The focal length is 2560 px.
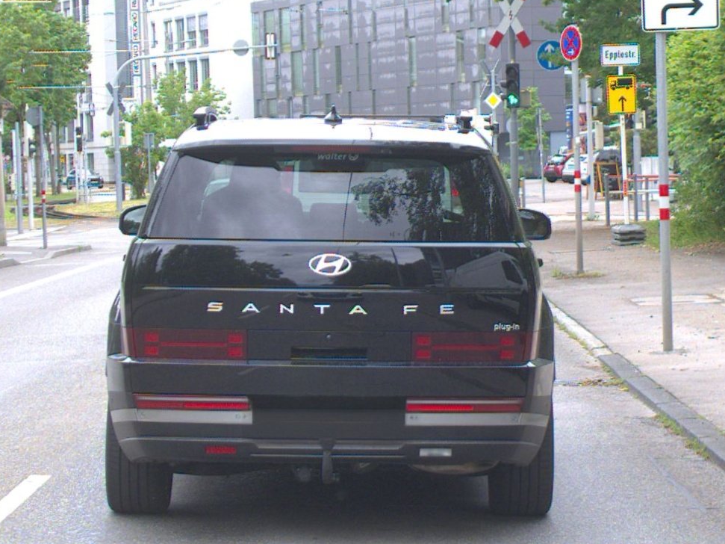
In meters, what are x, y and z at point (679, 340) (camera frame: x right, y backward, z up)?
(2.60, -21.00, -0.55)

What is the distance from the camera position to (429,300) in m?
9.74

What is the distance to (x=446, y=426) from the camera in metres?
9.75

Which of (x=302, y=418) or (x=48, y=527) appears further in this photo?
(x=48, y=527)

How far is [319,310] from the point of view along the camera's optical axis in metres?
9.74

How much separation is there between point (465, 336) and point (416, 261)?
34cm

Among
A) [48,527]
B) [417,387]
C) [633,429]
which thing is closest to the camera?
[417,387]

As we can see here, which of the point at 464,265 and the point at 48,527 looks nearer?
the point at 464,265

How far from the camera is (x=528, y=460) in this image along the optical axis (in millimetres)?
9994

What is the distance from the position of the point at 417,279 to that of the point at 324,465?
0.79 m

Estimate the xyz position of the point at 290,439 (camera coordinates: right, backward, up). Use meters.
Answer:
(-0.28, -9.86, -0.64)

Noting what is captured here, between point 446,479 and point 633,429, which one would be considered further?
point 633,429

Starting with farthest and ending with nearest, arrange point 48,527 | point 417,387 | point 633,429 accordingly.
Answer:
point 633,429
point 48,527
point 417,387

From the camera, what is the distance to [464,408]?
9752 millimetres

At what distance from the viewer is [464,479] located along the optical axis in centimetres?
984

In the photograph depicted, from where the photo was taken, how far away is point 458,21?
4949cm

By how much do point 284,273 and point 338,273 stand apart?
0.76 ft

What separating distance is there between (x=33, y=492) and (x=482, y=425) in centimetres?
277

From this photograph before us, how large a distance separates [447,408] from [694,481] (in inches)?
118

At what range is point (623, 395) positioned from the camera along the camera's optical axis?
678 inches

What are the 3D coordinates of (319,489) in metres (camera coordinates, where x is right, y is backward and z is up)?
(-0.16, -9.82, -0.82)

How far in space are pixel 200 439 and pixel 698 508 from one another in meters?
2.75

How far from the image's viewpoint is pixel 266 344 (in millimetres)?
9782
